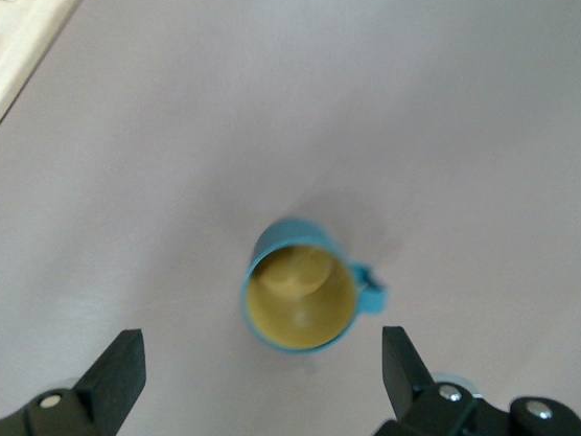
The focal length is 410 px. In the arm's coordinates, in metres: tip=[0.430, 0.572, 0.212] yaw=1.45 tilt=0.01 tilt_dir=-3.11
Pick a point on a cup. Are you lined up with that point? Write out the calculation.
Cup: at (301, 298)
Going straight down, the gripper lands at: (276, 232)
Offset right in the picture ≈ 0.021 m
Offset up in the picture ≈ -0.058 m
Picture right, in the arm's axes = (cos(yaw), sin(yaw)) = (cos(1.45), sin(1.45)) = (0.121, 0.993)
Picture up, in the arm's axes = (-sin(yaw), cos(yaw)) = (-0.993, 0.121)
Move = offset right × picture right + offset up × picture up = 0.021 × (0.121, 0.993) + (-0.058) × (-0.993, 0.121) = (0.060, 0.014) m
Target = tip + move = (0.430, 0.572) + (0.060, 0.014) = (0.490, 0.586) m
Distance to move = √(0.060² + 0.014²) = 0.062 m
Lined up (within 0.02 m)? 0.062 ≥ 0.02, so no
